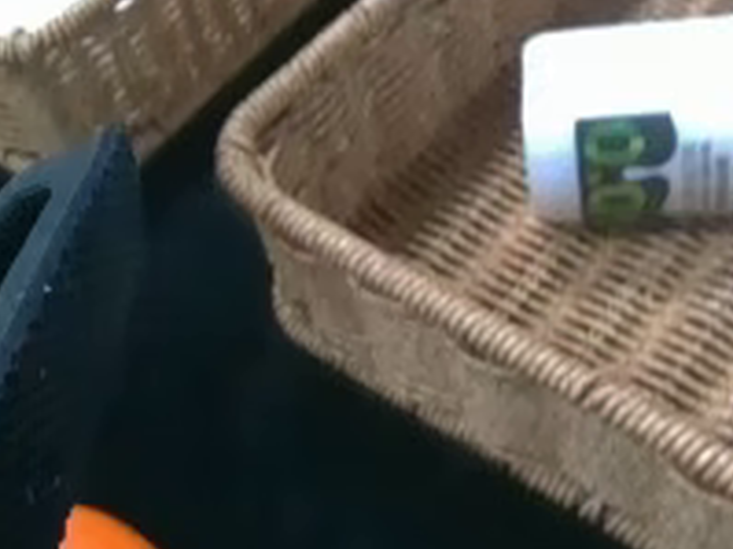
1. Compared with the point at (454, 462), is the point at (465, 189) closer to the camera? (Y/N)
N.
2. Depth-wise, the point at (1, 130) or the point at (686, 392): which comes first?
The point at (686, 392).
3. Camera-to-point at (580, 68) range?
339 mm.
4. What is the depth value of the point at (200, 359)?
375 mm.
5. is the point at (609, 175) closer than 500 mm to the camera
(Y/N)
Y.
